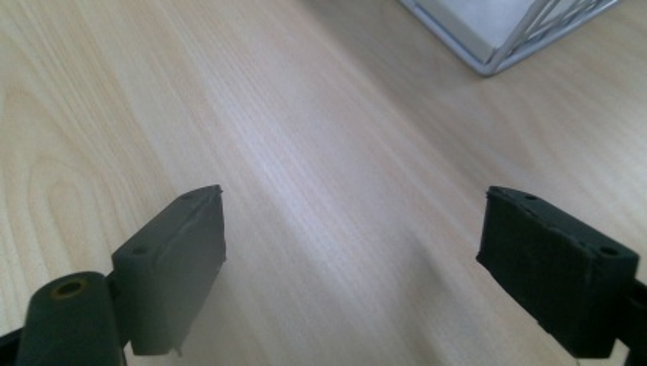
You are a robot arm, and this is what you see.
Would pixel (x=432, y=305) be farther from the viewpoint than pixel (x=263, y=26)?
No

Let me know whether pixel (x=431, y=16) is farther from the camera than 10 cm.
Yes

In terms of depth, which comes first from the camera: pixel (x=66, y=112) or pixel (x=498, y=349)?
Pixel (x=498, y=349)

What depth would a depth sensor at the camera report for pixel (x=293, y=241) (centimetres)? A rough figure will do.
12 cm

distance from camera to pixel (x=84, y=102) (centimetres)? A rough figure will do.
14 cm

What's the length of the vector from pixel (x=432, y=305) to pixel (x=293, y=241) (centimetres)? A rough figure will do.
5 cm

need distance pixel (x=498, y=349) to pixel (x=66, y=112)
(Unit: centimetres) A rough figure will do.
19 cm

